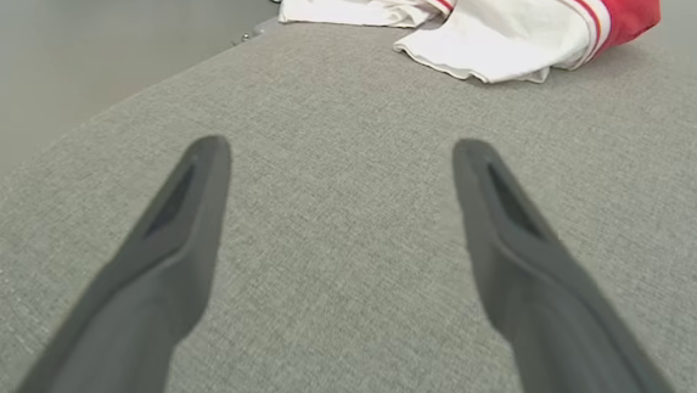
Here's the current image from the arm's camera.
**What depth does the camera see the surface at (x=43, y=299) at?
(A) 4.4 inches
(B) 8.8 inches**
(B)

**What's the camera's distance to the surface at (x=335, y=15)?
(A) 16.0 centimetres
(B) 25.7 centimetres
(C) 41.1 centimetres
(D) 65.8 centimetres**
(C)

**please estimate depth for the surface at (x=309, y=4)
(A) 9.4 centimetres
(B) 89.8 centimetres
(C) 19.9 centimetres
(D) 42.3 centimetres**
(D)

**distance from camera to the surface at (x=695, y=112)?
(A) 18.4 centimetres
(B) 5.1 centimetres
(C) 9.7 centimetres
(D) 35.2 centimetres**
(D)

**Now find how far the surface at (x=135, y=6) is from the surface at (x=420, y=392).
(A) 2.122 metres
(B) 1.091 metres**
(B)

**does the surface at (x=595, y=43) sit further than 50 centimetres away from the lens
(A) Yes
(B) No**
(B)

